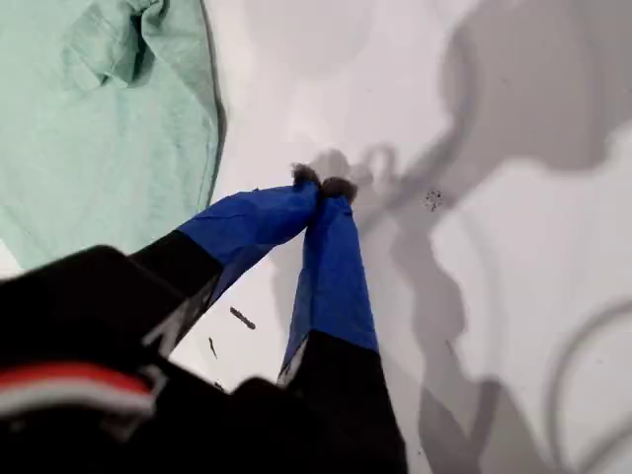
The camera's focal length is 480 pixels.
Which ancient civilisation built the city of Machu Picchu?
Machu Picchu was built by the Inca civilisation.

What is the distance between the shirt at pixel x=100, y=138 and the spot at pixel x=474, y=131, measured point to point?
0.211 metres.

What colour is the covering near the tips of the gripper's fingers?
The covering near the fingertips is blue.

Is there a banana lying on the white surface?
No, there is no banana on the white surface.

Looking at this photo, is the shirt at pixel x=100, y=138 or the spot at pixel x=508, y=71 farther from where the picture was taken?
The shirt at pixel x=100, y=138.

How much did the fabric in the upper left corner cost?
The photo can't show what the fabric cost, so I can't tell.

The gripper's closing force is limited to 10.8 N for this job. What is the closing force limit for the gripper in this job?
The closing force limit is 10.8 N.

